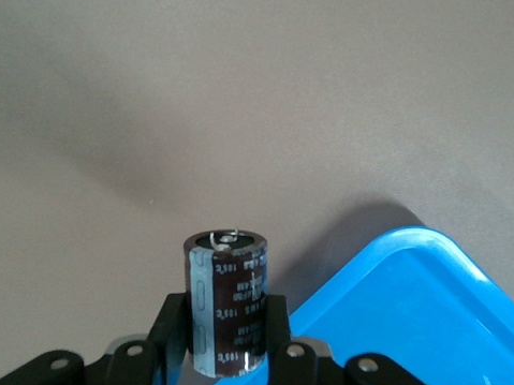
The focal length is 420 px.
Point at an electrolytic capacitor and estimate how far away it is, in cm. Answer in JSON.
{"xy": [224, 260], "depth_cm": 13.7}
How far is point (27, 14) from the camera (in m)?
0.239
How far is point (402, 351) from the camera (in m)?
0.292
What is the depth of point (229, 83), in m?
0.251
